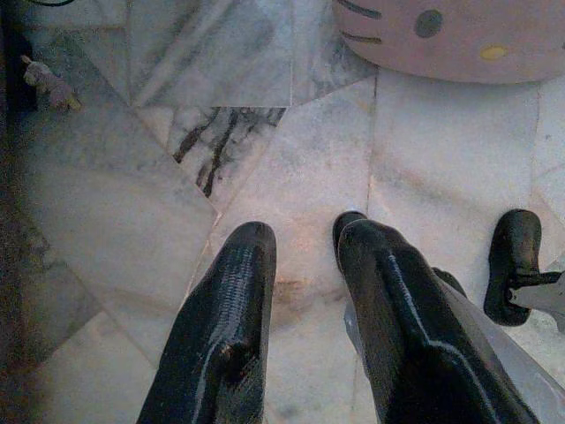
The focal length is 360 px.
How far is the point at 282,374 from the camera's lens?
65.3cm

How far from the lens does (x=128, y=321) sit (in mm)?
669

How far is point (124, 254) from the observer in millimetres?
663

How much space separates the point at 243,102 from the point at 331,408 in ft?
1.881

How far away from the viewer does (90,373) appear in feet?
2.231

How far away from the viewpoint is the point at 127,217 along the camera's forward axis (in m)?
0.660

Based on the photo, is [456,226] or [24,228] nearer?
[456,226]

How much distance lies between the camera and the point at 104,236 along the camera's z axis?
665 millimetres

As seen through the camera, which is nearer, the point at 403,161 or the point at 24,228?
the point at 403,161

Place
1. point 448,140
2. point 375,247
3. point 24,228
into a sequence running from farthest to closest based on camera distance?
point 24,228 → point 448,140 → point 375,247

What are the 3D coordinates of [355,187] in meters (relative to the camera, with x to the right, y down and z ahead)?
(0.121, -0.040, 0.626)

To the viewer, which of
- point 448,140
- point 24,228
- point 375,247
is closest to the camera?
point 375,247

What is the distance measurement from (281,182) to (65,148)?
40.8cm

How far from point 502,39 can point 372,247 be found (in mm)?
493

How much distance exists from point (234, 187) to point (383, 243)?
578 millimetres

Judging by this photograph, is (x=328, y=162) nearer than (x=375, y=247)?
No

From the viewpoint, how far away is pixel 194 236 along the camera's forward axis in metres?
0.652

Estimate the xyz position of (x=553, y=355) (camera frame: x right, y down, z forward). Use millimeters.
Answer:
(455, 246, 609)

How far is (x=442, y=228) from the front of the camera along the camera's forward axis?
0.619 m

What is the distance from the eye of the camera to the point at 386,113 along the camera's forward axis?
615 mm

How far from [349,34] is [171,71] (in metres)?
0.316

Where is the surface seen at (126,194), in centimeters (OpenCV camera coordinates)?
(-29.2, -3.0, 65.8)

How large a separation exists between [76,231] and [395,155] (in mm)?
598
